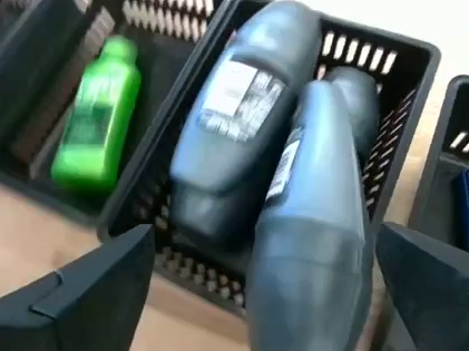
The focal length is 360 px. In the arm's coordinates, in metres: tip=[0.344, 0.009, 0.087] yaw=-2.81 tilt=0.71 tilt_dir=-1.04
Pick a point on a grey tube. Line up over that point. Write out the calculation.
Grey tube: pixel (314, 216)
Going straight down, the gripper lands at: (277, 252)
Error right in the picture ≈ 0.012 m
Error up in the picture ≈ 0.011 m
Picture right, in the arm's axes = (cos(yaw), sin(yaw)) = (cos(-2.81), sin(-2.81)) = (-0.946, -0.326)
Picture up, in the arm's axes = (-sin(yaw), cos(yaw)) = (0.326, -0.946)
Move = error right * picture right + error up * picture up = 0.012 * (-0.946, -0.326) + 0.011 * (0.326, -0.946) = (-0.008, -0.014) m
Target = tip + move = (0.344, 0.009) + (-0.008, -0.014) = (0.336, -0.005) m
Length of the move = sqrt((-0.008)^2 + (-0.014)^2) = 0.016 m
Lined up to begin with (within 0.02 m)? 0.016 < 0.02, so yes
